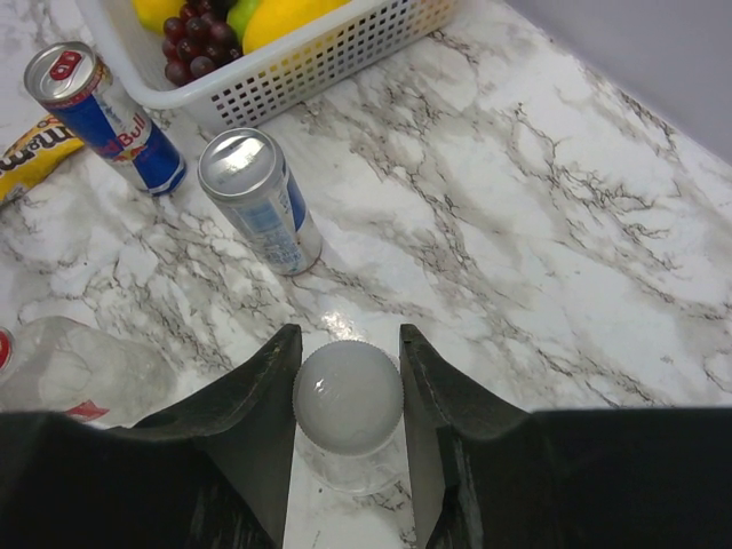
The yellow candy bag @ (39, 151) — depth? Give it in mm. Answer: Depth: 421 millimetres.
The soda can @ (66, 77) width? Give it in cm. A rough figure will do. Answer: About 5 centimetres across.
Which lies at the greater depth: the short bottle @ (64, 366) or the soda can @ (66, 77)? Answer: Probably the soda can.
